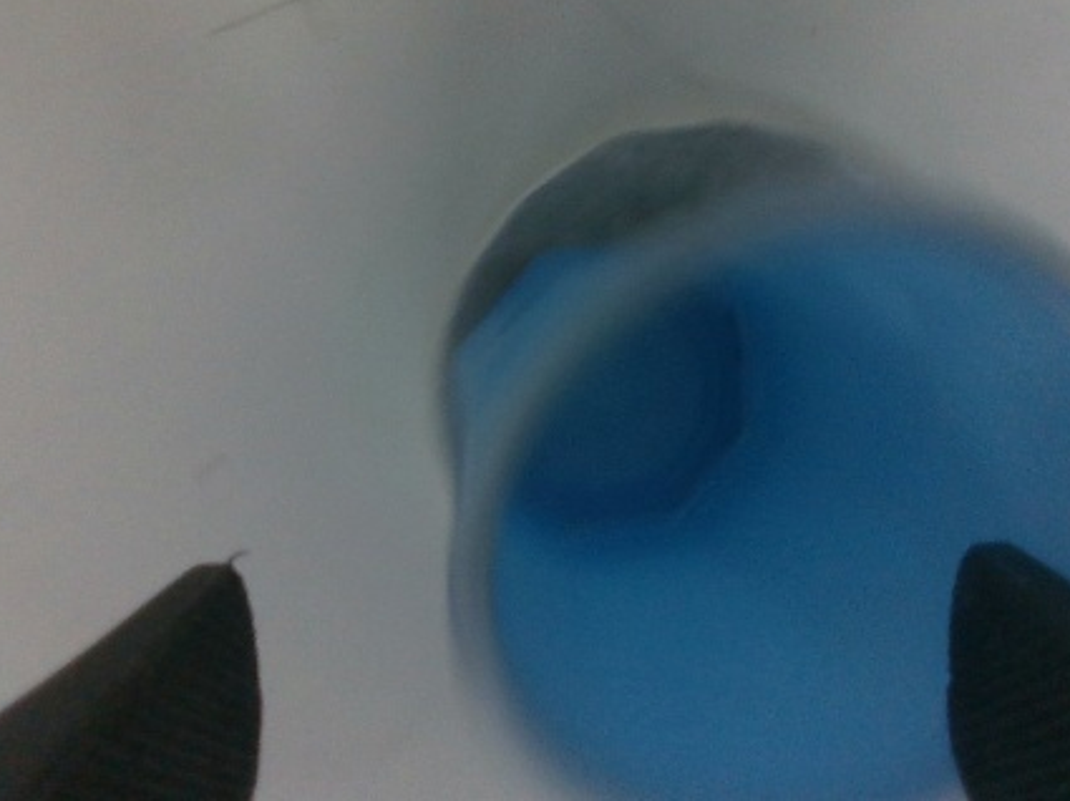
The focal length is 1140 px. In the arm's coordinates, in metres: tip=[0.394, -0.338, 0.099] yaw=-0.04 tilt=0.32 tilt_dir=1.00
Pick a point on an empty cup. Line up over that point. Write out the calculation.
Empty cup: pixel (816, 499)
Spot straight below the gripper: (524, 480)
Offset right in the picture ≈ 0.048 m
Offset up in the picture ≈ -0.006 m
Picture right, in the arm's axes = (cos(yaw), sin(yaw)) = (cos(-0.04), sin(-0.04)) = (0.999, -0.040)
Picture up, in the arm's axes = (-sin(yaw), cos(yaw)) = (0.040, 0.999)
Move = offset right × picture right + offset up × picture up = 0.048 × (0.999, -0.040) + (-0.006) × (0.040, 0.999) = (0.048, -0.008) m
New position = tip + move = (0.394, -0.338) + (0.048, -0.008) = (0.442, -0.346) m
Distance to move = √(0.048² + (-0.008)²) = 0.049 m
Lined up already (within 0.02 m)? 0.049 ≥ 0.02, so no
